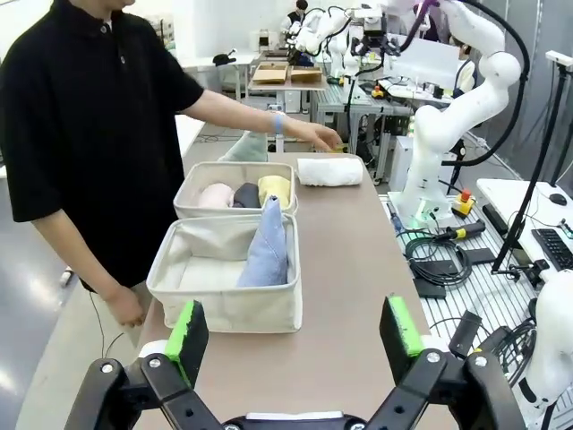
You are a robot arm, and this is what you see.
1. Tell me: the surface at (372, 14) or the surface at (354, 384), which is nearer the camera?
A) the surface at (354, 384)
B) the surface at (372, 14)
A
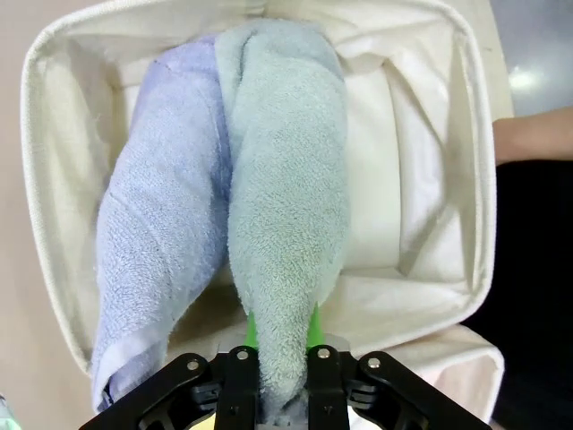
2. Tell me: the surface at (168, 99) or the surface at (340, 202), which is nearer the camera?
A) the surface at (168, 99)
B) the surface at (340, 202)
B
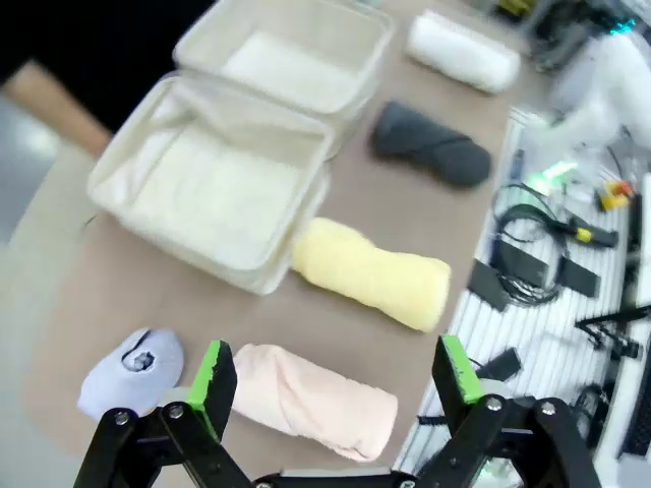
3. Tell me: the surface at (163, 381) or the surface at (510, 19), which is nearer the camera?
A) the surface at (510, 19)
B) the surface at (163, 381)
B
